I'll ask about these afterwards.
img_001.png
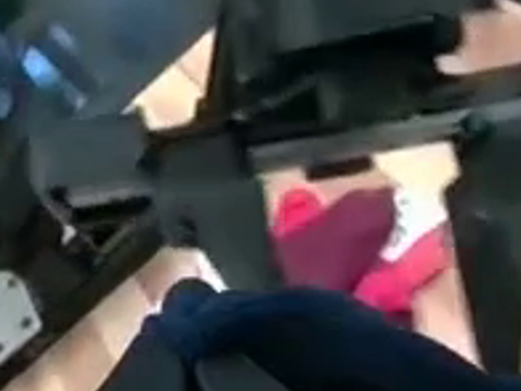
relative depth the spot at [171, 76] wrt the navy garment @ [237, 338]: 672 mm
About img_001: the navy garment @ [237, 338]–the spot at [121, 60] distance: 2526 mm
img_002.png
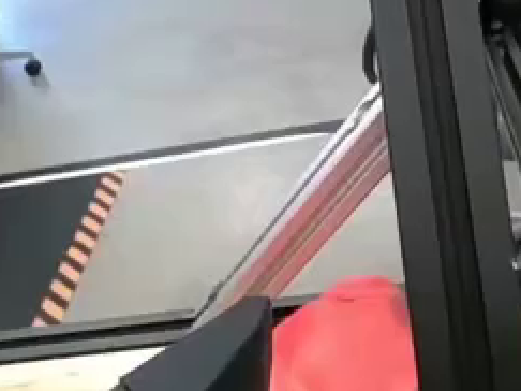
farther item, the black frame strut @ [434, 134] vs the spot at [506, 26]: the spot at [506, 26]
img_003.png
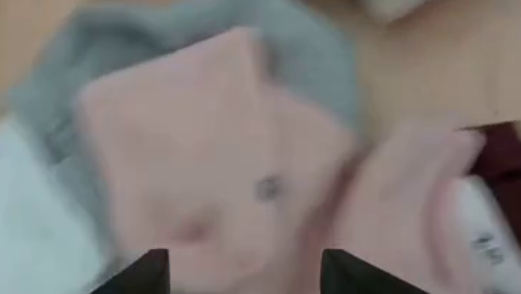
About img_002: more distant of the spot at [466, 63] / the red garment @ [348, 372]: the red garment @ [348, 372]
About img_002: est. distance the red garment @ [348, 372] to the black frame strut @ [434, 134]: 155 mm
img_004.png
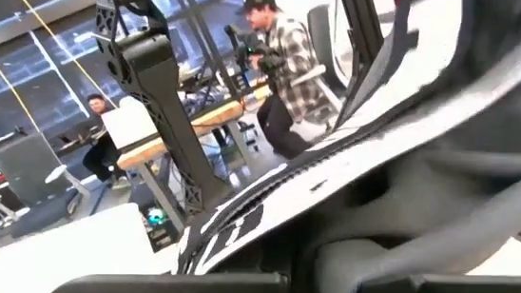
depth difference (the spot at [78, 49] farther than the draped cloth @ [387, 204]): 3571 mm
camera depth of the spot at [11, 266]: 416 mm
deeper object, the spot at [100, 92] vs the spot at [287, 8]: the spot at [100, 92]
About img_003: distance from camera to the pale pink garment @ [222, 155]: 161 mm
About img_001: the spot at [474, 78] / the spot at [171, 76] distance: 537 mm
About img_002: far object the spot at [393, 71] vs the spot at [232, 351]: the spot at [393, 71]
